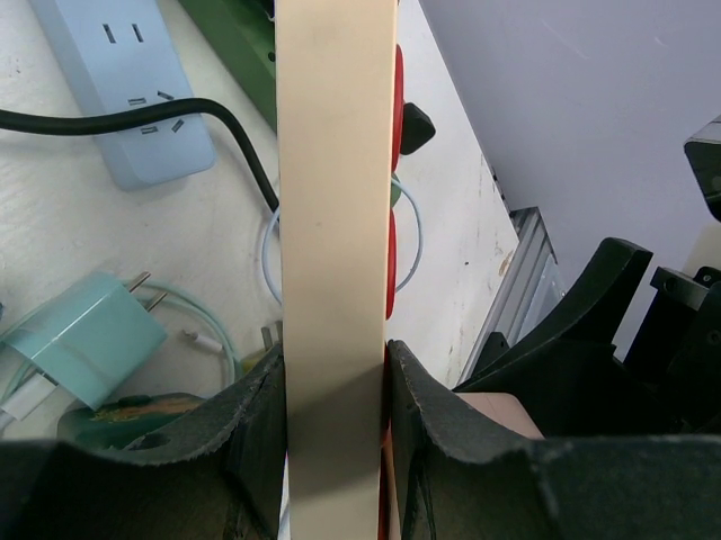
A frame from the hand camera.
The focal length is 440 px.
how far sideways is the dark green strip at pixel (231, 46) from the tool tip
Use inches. 2.6 inches to the left
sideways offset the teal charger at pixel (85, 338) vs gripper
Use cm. 10.4 centimetres to the left
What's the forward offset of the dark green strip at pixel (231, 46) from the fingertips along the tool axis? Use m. 0.177 metres
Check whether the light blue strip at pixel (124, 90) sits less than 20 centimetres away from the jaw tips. yes
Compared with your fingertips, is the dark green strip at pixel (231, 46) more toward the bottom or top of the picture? top
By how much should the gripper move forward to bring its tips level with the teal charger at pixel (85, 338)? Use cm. 1.6 centimetres
